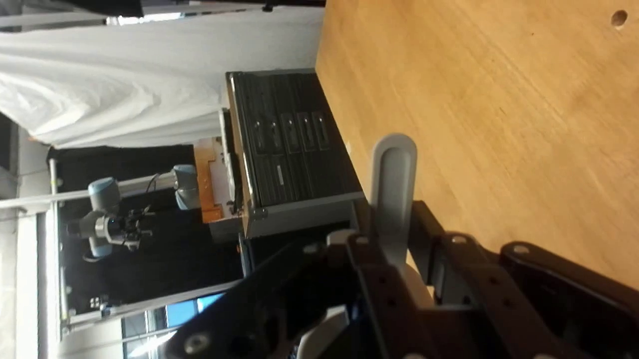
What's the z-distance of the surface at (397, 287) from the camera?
Maybe 95 mm.

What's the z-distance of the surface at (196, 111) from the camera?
Maybe 2381 mm.

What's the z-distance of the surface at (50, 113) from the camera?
Maybe 2079 mm.

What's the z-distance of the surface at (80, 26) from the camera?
Maybe 1588 mm.

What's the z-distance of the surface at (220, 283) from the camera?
Maybe 2482 mm.

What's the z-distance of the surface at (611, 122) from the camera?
Maybe 245 mm.

